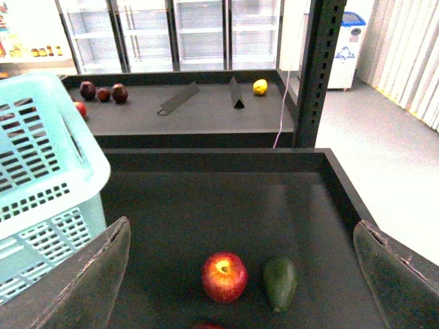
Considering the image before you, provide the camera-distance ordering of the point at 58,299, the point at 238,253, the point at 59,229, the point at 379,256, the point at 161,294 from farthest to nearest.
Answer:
the point at 238,253, the point at 161,294, the point at 59,229, the point at 379,256, the point at 58,299

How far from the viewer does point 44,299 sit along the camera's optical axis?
62 mm

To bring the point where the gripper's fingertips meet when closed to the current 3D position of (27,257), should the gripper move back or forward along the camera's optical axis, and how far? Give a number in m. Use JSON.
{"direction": "forward", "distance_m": 0.155}

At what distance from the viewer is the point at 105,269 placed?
0.080 m

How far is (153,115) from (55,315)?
1.144m

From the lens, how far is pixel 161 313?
1.514 ft

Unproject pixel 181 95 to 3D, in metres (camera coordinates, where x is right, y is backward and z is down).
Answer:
(-0.179, -1.277, -0.338)

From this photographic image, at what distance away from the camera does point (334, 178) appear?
2.287 feet

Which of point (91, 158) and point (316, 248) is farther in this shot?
point (316, 248)

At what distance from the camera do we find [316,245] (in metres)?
0.578

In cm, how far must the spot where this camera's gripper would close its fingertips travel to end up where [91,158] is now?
23.6

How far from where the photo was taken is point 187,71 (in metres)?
1.435

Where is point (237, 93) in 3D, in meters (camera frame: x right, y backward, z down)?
(0.080, -1.221, -0.332)

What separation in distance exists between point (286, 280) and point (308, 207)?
10.04 inches

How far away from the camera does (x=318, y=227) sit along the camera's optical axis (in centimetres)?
62.2

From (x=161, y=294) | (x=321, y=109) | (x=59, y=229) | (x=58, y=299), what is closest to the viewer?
(x=58, y=299)

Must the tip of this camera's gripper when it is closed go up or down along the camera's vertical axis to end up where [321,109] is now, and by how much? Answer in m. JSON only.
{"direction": "up", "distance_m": 0.179}

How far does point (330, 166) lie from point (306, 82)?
231mm

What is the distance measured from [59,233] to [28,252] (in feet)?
0.110

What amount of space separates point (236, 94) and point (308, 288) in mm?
924

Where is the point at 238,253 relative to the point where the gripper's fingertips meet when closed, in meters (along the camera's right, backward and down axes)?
(0.030, -0.461, 0.153)

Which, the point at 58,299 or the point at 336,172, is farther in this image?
the point at 336,172

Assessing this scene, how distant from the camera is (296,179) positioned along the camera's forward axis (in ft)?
2.555

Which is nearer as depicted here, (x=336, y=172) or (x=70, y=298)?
(x=70, y=298)

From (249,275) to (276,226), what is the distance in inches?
6.07

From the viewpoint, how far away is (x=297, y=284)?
1.634ft

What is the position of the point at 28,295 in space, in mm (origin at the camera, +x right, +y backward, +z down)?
(-45, -63, 30)
